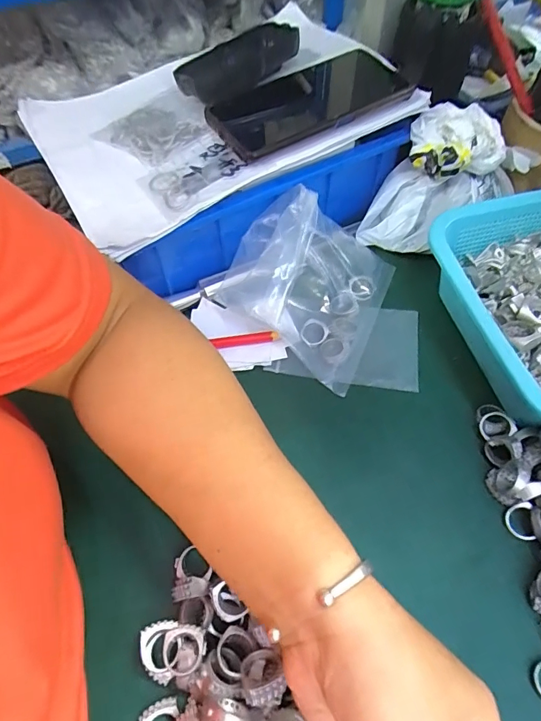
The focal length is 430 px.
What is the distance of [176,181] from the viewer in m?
0.32

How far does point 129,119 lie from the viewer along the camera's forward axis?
361 millimetres

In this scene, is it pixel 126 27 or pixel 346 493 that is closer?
pixel 346 493

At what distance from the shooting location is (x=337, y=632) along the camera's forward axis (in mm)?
169

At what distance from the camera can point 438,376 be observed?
343mm

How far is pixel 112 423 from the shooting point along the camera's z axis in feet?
0.71

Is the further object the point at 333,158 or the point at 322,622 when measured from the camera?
the point at 333,158

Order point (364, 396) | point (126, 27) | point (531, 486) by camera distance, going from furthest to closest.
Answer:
point (126, 27) → point (364, 396) → point (531, 486)

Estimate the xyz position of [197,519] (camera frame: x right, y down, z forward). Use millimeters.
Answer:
(-35, 77, 205)

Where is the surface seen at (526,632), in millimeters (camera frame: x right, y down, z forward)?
(151, 160, 251)

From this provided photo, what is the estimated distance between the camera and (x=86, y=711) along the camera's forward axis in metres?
0.23

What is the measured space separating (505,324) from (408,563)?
0.561ft

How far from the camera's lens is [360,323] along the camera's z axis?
1.196 feet

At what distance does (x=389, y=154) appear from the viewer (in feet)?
1.24

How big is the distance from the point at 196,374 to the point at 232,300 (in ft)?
0.44

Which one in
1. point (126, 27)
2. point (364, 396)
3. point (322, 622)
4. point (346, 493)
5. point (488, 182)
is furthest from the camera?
point (126, 27)

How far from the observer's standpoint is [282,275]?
312 mm

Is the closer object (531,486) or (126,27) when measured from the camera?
(531,486)

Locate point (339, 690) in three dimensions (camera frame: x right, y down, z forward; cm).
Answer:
(2.6, 12.5, 16.1)

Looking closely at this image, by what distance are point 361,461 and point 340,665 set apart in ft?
0.53

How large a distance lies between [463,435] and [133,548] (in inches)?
9.70

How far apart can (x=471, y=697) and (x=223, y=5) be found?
5.990 ft

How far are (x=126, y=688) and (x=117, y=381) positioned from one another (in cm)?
17.6
